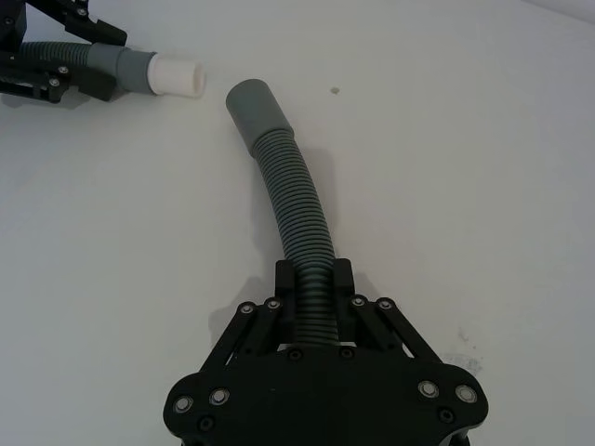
| depth reading for the hollow cuff at (252, 109) (cm) | 19.1 |
| pixel (460, 158) depth from viewpoint (cm) | 20.7 |
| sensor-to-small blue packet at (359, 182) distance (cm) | Not found |
